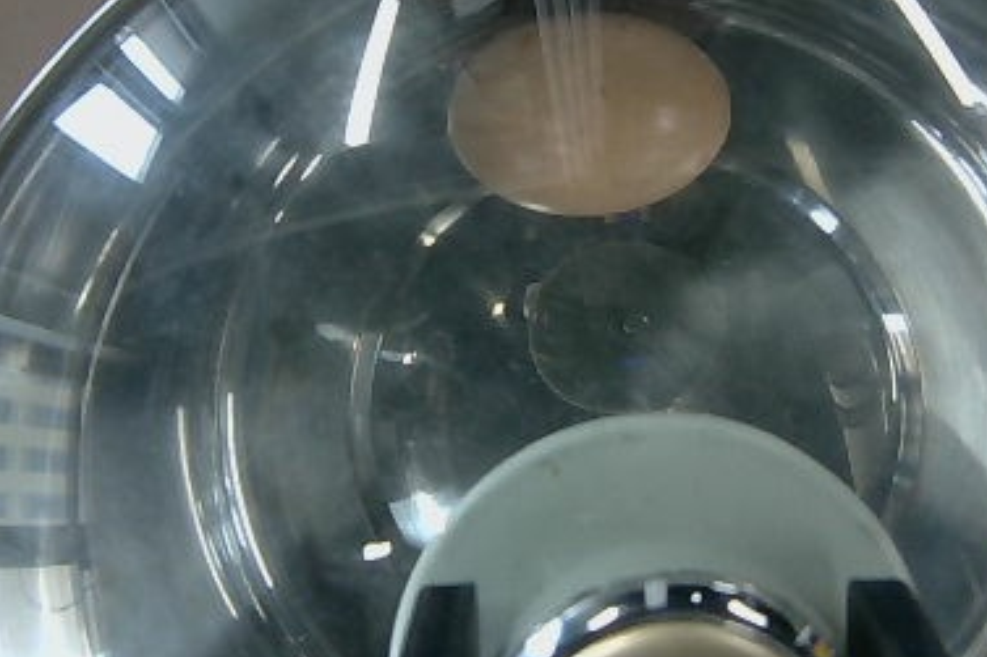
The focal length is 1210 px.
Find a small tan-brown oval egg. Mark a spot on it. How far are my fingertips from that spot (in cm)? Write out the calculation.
Where the fingertips would meet: pixel (660, 651), depth ~ 16.0 cm
Small tan-brown oval egg: pixel (592, 116), depth ~ 24.6 cm
Ahead = object depth - fingertip depth = 24.6 - 16.0 = 8.6 cm
Right of the fingertips ~ -0.8 cm
Down from the fingertips ~ -7.6 cm
Total distance = sqrt(ahead**2 + right**2 + down**2) = sqrt(8.6**2 + (-0.8)**2 + (-7.6)**2) = 11.5 cm
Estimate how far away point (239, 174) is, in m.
0.238
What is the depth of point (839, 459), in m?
0.285
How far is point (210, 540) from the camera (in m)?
0.258
